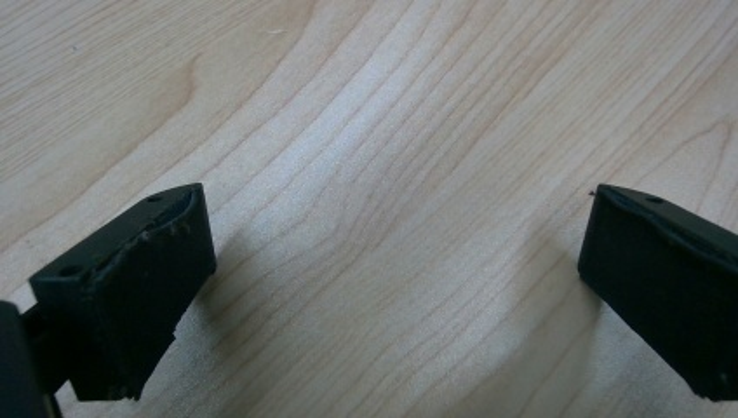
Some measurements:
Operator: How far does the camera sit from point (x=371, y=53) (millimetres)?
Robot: 122
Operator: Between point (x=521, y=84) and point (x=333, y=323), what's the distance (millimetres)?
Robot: 91
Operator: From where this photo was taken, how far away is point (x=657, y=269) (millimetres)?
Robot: 66
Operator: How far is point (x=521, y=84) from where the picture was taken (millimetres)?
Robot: 117
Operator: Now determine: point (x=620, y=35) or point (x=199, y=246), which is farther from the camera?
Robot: point (x=620, y=35)
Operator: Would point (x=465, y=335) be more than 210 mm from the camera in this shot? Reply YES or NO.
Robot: NO
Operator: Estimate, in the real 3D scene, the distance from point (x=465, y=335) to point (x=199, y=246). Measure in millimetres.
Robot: 63
